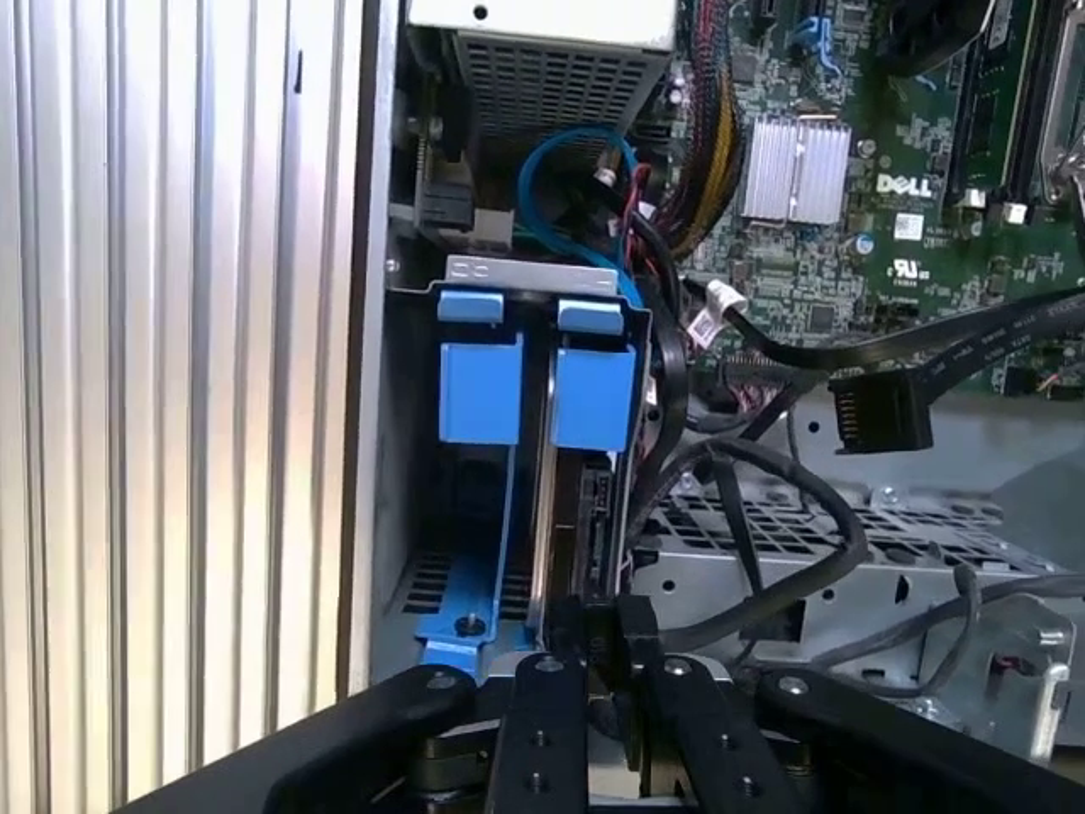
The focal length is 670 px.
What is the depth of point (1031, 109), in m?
0.283
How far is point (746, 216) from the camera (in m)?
0.298
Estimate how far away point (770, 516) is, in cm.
30.4
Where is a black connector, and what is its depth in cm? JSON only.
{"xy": [884, 411], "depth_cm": 11.3}
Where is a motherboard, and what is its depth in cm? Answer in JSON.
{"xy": [940, 233], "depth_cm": 30.8}
